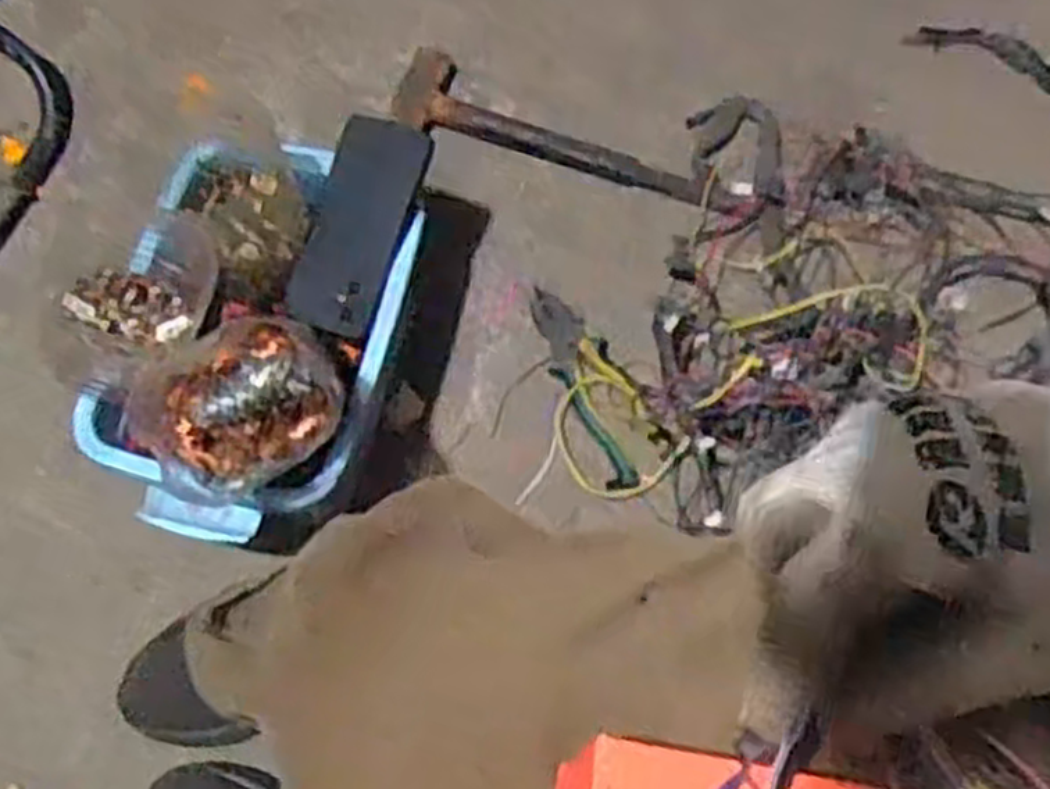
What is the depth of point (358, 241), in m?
0.812
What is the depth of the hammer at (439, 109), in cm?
100.9
